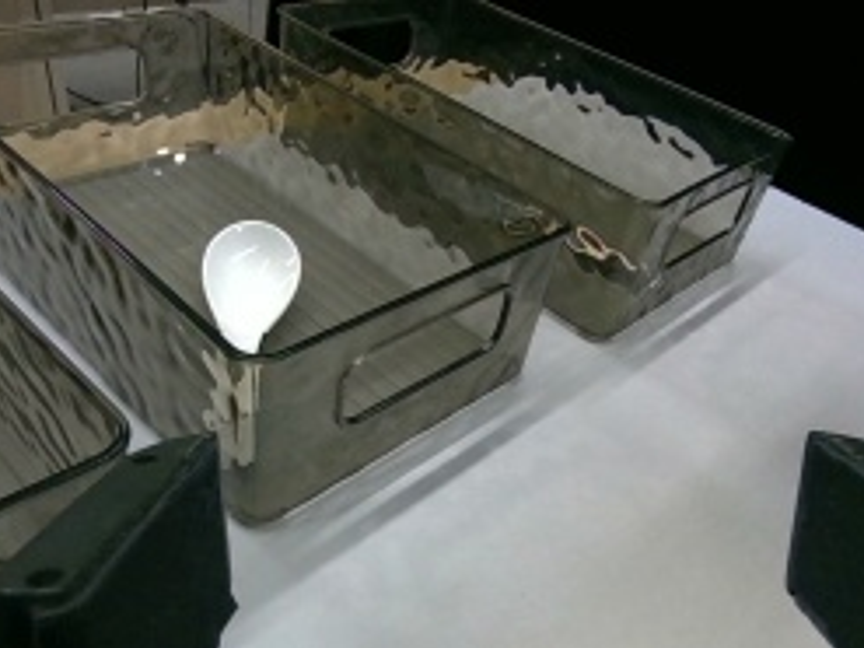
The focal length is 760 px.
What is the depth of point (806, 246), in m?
0.49
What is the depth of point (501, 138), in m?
0.36
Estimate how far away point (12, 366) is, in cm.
22.6
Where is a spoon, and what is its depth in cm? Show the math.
Position in the image: (253, 257)
Opposite edges: (208, 249), (284, 306)
Size in the image = √((284 - 208)² + (306 - 249)²) = 95 px
Physical size ≈ 4.4 cm
Distance = focal length · physical size / size in the image = 760 · 4.4 / 95 = 35.2 cm
